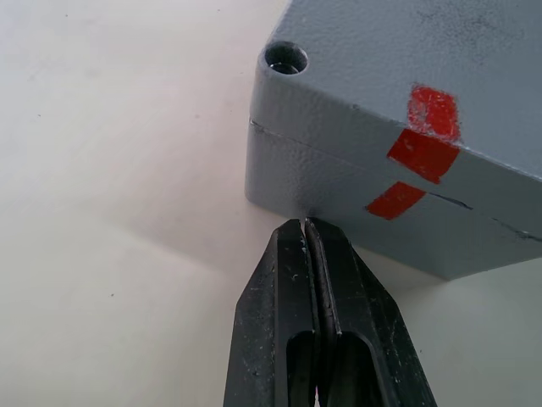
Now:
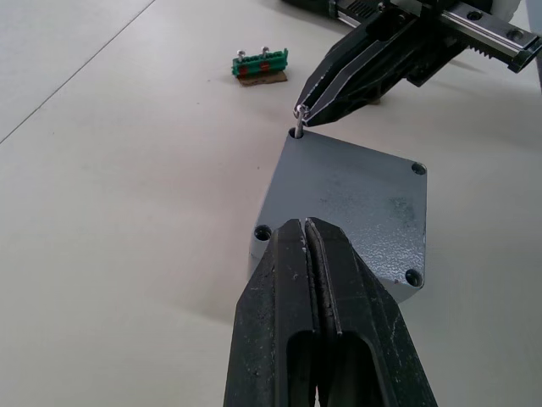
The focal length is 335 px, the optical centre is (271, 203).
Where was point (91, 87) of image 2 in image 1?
out of view
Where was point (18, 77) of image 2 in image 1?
out of view
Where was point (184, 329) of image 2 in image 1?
[153, 243]
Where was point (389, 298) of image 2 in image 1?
on the gripper
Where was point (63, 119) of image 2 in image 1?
out of view
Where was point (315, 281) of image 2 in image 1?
on the gripper
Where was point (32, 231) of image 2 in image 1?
out of view
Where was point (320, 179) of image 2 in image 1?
out of view
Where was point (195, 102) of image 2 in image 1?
out of view
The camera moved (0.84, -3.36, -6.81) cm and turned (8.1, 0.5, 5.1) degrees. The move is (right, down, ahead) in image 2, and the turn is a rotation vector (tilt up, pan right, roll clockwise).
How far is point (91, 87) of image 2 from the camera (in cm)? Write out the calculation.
Same point in image 1: out of view, so can't triangulate
Depth ~ 26.3 cm
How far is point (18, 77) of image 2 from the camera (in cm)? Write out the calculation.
Same point in image 1: out of view, so can't triangulate
Depth ~ 26.3 cm
